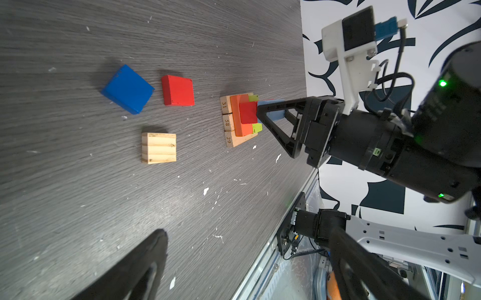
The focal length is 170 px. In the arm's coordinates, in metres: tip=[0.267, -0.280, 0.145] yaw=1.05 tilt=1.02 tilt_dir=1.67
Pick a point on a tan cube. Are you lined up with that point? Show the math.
Tan cube: pixel (158, 148)
Spot straight below the gripper: (141, 200)
Gap right in the picture: about 0.009 m
Gap up in the picture: about 0.050 m
Picture right, in the arm's axes = (cos(yaw), sin(yaw)) = (cos(1.05), sin(1.05)) = (0.498, 0.867)
Picture up, in the arm's axes = (-sin(yaw), cos(yaw)) = (-0.867, 0.498)
Move = gap right * picture right + gap up * picture up = 0.009 * (0.498, 0.867) + 0.050 * (-0.867, 0.498) = (-0.039, 0.033) m
New position = tip + move = (0.267, -0.280) + (-0.039, 0.033) = (0.228, -0.247) m
Distance to move = sqrt((-0.039)^2 + 0.033^2) = 0.051 m
Lined up (within 0.02 m)? 0.051 >= 0.02, so no
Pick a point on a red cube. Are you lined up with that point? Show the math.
Red cube: pixel (178, 90)
Spot straight below the gripper: (141, 200)
Gap right in the picture: about 0.028 m
Gap up in the picture: about 0.110 m
Picture right, in the arm's axes = (cos(yaw), sin(yaw)) = (cos(1.05), sin(1.05)) = (0.498, 0.867)
Picture up, in the arm's axes = (-sin(yaw), cos(yaw)) = (-0.867, 0.498)
Move = gap right * picture right + gap up * picture up = 0.028 * (0.498, 0.867) + 0.110 * (-0.867, 0.498) = (-0.081, 0.079) m
New position = tip + move = (0.267, -0.280) + (-0.081, 0.079) = (0.186, -0.201) m
Distance to move = sqrt((-0.081)^2 + 0.079^2) = 0.113 m
Lined up (within 0.02 m)? 0.113 >= 0.02, so no
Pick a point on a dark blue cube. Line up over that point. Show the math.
Dark blue cube: pixel (127, 89)
Spot straight below the gripper: (141, 200)
Gap right in the picture: about -0.020 m
Gap up in the picture: about 0.098 m
Picture right, in the arm's axes = (cos(yaw), sin(yaw)) = (cos(1.05), sin(1.05)) = (0.498, 0.867)
Picture up, in the arm's axes = (-sin(yaw), cos(yaw)) = (-0.867, 0.498)
Move = gap right * picture right + gap up * picture up = -0.020 * (0.498, 0.867) + 0.098 * (-0.867, 0.498) = (-0.095, 0.031) m
New position = tip + move = (0.267, -0.280) + (-0.095, 0.031) = (0.172, -0.249) m
Distance to move = sqrt((-0.095)^2 + 0.031^2) = 0.100 m
Already lined up (within 0.02 m)? 0.100 >= 0.02, so no
